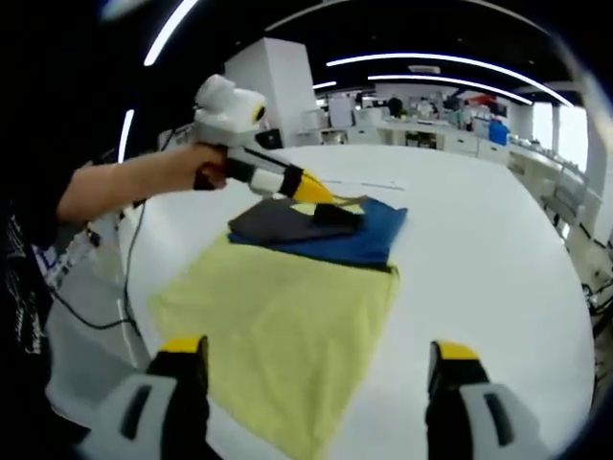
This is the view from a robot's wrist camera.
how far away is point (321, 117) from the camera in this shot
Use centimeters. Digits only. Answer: 232.7
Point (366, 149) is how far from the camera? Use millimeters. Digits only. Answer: 895
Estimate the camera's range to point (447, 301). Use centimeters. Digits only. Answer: 19.1
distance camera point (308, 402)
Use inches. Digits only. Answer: 5.3
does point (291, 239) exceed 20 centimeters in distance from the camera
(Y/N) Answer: Y
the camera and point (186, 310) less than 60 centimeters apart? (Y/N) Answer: Y
